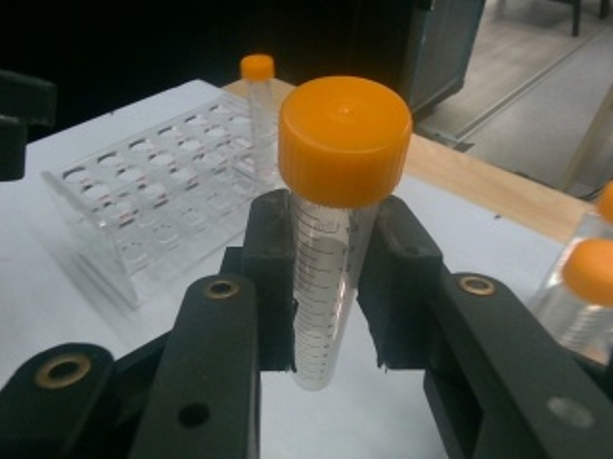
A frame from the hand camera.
the spot at (x=395, y=249) ↔ the spot at (x=585, y=152) distance (millimetres): 1589
the spot at (x=481, y=90) depth (from camera) (millimetres): 2091
dist the spot at (x=581, y=173) to the spot at (x=297, y=192) (millimetres): 1739
spatial distance the spot at (x=384, y=410) to the spot at (x=481, y=90) (millimetres): 2188
range to the spot at (x=395, y=249) (millimetres): 75
